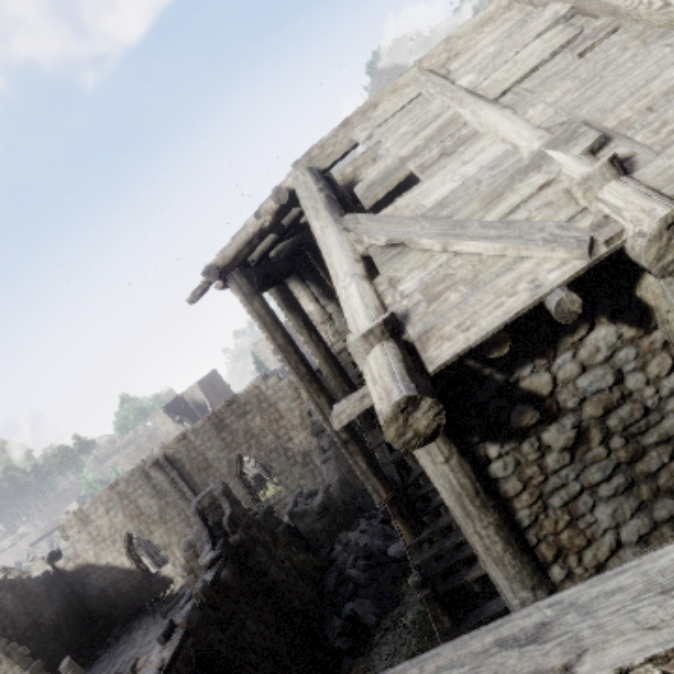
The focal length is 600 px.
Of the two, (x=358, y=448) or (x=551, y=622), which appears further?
(x=358, y=448)

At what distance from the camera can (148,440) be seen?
6946 cm

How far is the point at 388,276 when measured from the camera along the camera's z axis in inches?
259

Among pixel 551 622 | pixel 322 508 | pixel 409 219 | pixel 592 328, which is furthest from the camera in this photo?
pixel 322 508

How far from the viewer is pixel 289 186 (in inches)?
414

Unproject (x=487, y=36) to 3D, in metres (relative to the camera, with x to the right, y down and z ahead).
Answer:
(2.34, -4.66, 9.25)

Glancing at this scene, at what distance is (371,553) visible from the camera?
19826 millimetres

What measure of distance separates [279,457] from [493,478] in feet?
90.4

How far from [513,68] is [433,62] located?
1973mm

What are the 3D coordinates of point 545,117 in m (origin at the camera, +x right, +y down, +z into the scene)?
(2.39, -2.51, 6.77)

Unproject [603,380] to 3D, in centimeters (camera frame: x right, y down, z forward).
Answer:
(254, 42, 557)

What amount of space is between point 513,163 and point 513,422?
9.50 feet

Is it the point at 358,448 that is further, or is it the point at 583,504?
the point at 358,448

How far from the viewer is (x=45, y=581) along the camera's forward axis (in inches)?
1376

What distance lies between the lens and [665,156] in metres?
5.09

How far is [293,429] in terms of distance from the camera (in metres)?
32.1

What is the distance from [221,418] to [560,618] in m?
31.4

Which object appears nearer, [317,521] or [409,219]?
[409,219]

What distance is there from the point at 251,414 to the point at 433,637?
1988 centimetres

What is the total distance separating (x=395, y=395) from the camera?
4975 mm

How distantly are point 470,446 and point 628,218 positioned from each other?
98.9 inches

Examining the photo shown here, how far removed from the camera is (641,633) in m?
1.76

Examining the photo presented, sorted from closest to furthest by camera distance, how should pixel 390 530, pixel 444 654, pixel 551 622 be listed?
pixel 551 622, pixel 444 654, pixel 390 530
